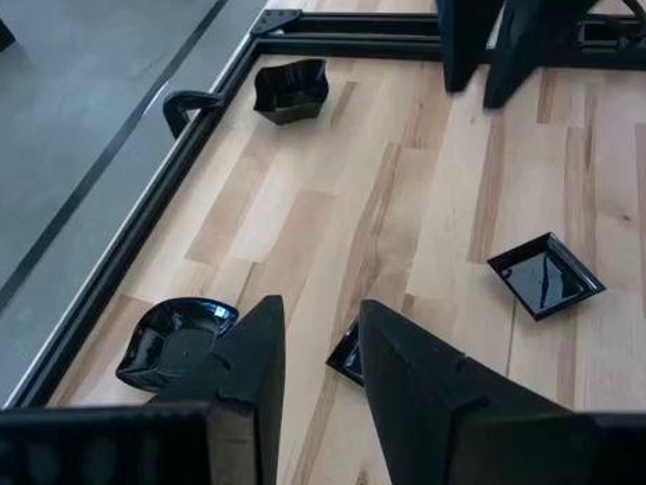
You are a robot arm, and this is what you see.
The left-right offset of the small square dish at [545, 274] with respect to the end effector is 20cm to the right.
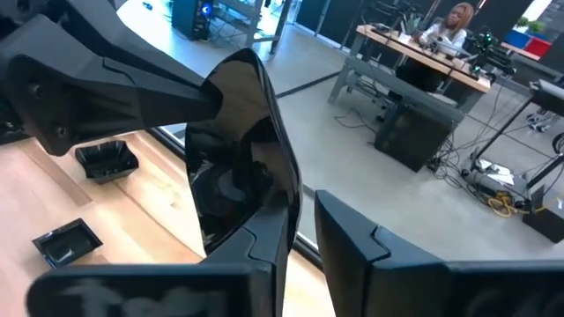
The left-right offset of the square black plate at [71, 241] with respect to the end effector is 31cm to the left.
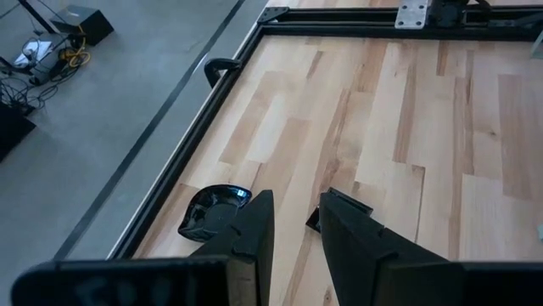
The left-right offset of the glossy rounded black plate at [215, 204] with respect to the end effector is 9cm to the left.
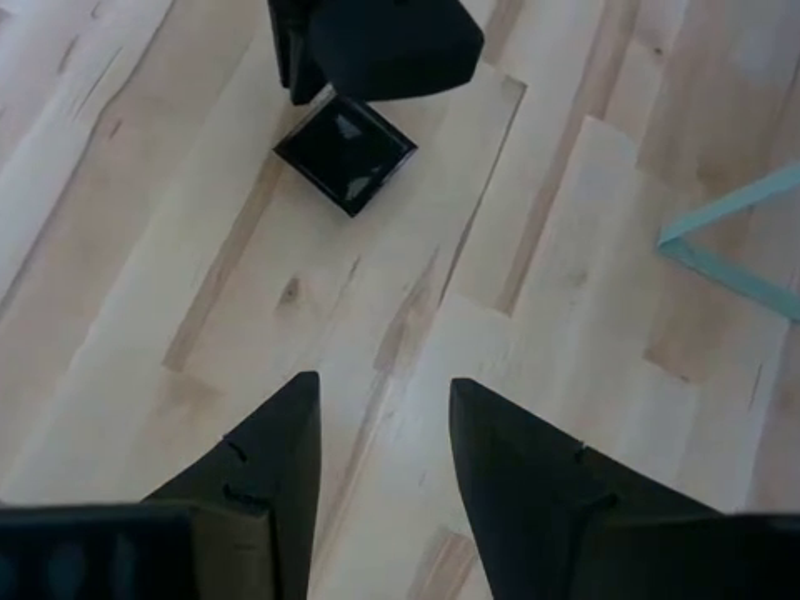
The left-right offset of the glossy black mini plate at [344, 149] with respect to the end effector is 1cm to the left.
